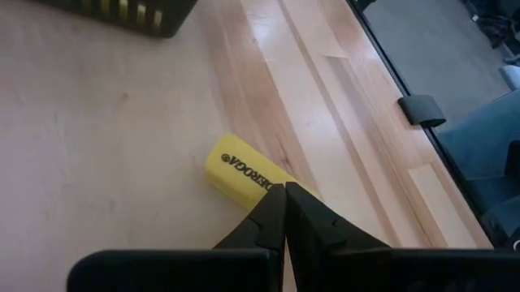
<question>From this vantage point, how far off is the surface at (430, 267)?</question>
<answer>The surface at (430, 267) has a depth from the camera of 3.5 cm.</answer>
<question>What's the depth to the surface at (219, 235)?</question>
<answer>The surface at (219, 235) lies at roughly 11.8 cm from the camera.</answer>
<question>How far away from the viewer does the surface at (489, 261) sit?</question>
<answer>The surface at (489, 261) is at a depth of 3.5 cm.</answer>
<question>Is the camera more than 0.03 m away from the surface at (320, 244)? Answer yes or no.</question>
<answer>Yes</answer>
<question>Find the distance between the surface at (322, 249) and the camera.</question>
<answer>Seen from the camera, the surface at (322, 249) lies at a depth of 6.0 cm.</answer>
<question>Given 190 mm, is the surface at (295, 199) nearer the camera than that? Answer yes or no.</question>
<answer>Yes</answer>
